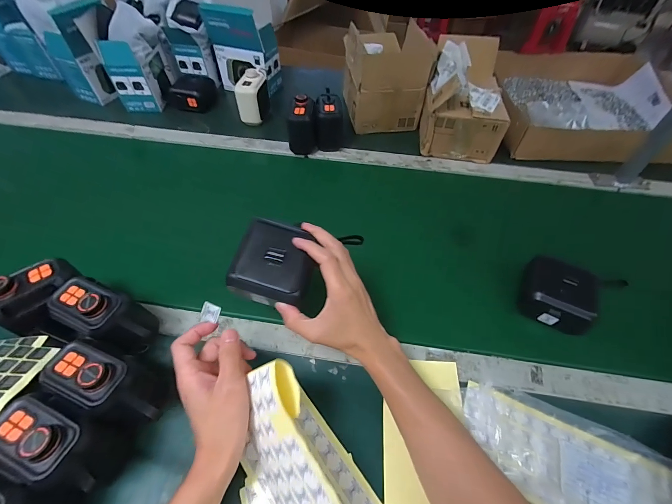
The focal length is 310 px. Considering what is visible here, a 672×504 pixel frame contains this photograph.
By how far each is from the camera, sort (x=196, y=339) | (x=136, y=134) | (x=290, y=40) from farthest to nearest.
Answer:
(x=290, y=40)
(x=136, y=134)
(x=196, y=339)

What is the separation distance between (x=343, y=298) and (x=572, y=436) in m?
0.31

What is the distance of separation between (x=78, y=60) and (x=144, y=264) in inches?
24.56

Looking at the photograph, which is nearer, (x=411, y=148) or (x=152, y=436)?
(x=152, y=436)

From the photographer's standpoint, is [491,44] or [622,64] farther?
[622,64]

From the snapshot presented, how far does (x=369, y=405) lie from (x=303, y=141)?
52.1 cm

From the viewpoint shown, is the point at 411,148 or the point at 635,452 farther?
the point at 411,148

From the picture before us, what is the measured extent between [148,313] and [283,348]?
0.581 feet

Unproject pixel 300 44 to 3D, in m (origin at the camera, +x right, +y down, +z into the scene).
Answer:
(-0.207, -1.207, 1.780)

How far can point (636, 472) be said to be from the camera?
32.3 centimetres

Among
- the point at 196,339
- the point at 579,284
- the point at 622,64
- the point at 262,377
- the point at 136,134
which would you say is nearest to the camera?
the point at 262,377

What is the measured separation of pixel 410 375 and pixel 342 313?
0.10 meters

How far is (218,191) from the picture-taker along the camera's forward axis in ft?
3.65

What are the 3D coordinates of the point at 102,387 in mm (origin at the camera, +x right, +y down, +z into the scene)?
(-223, 129, 292)

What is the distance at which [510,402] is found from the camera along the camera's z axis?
366 mm

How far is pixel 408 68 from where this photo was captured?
2.092 ft

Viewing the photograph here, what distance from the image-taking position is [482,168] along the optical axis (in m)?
0.66

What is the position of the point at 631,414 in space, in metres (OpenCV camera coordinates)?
(0.350, 0.192, 0.361)

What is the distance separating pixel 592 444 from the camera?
34.2 cm

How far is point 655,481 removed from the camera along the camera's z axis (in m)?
0.32

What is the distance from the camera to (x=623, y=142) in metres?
0.61

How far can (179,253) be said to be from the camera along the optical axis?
114.0 cm

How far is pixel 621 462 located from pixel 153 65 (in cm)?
111.1
